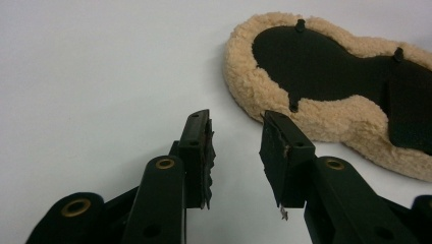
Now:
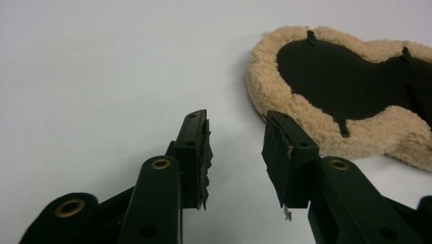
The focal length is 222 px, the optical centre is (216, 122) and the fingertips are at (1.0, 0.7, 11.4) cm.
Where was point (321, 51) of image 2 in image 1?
[307, 39]
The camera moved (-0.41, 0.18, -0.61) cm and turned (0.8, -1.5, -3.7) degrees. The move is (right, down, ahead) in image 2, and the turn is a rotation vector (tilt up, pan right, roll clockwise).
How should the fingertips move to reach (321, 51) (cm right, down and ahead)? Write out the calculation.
In image 1: (307, 39)
Lens distortion: small
With the camera's turn undone = (307, 39) rotated by (-0.8, 1.5, 3.7) degrees = (319, 48)
Disparity in y = 48 - 51 = -3 px, too small to triangulate
Depth ≈ 18.9 cm
Right of the camera = (x - centre x) · depth / focal length = (321 - 216) · 18.9 / 222 = 8.9 cm
Down from the camera = (y - centre y) · depth / focal length = (51 - 122) · 18.9 / 222 = -6.0 cm
From the fingertips = (right, down, depth) - fingertips = (8.9, -6.0, 18.9) - (1.0, 0.7, 11.4) = (7.9, -6.7, 7.5) cm
Would closing now pinch that exact spot? no
